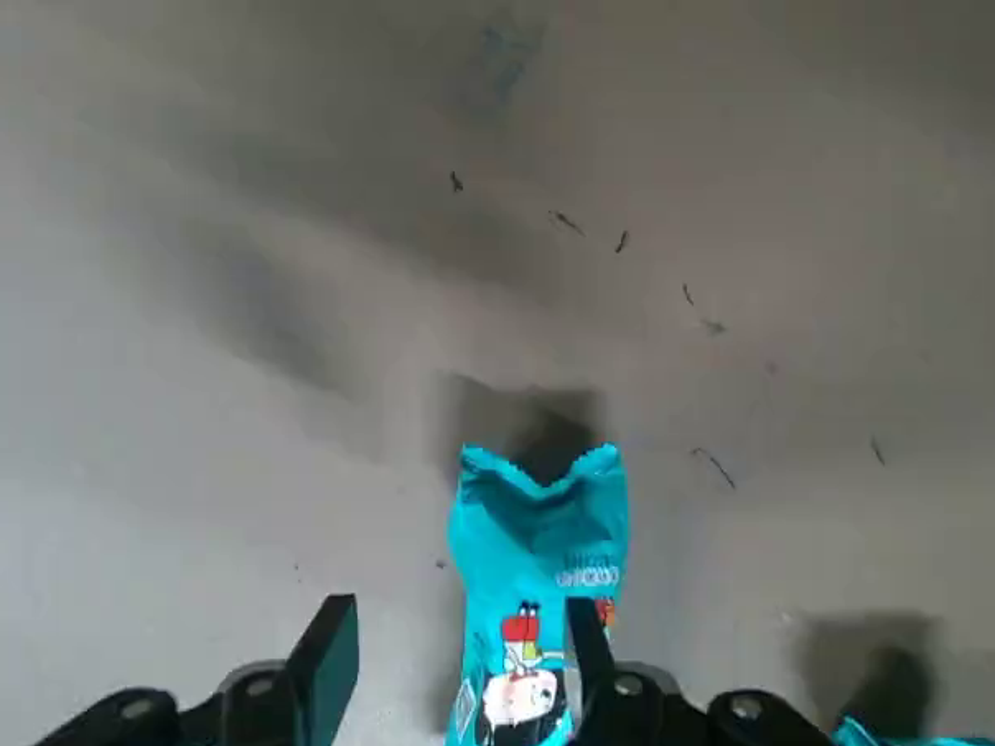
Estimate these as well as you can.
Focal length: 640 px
How far does the camera sit from the teal packet at (534, 544)?
(1) 7 inches
(2) 4 inches
(1)

Is the teal packet at (534, 544) positioned to the left or right of the gripper in this frame?
(1) right
(2) left
(1)

